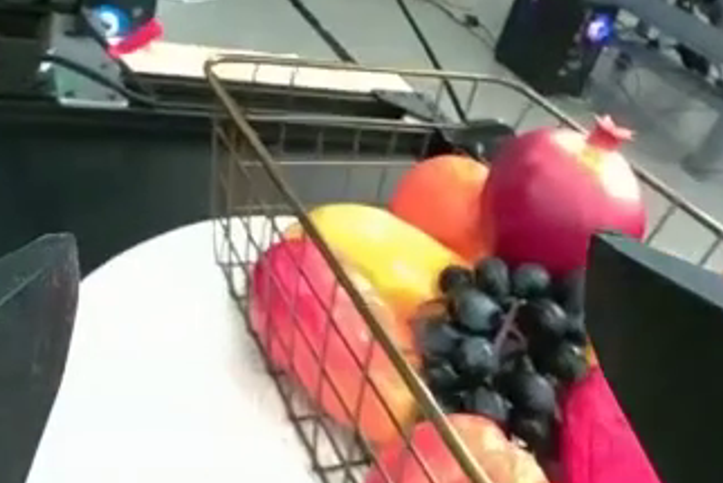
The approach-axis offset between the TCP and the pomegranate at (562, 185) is 21.8 centimetres.
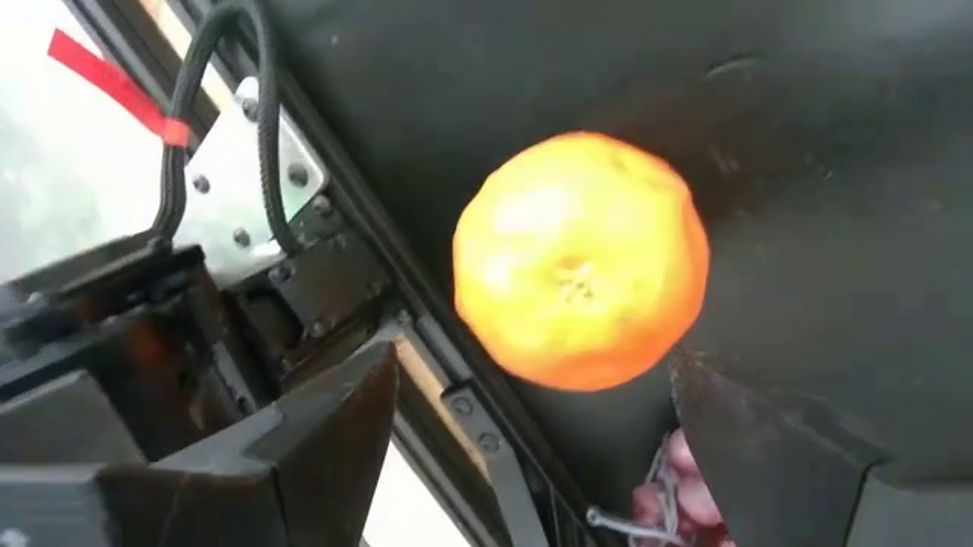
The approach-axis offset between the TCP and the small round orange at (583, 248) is 0.7 centimetres.
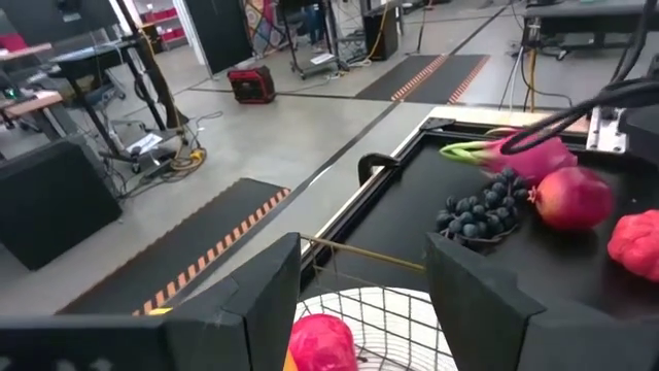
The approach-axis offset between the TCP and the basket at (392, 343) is 17.7 centimetres.
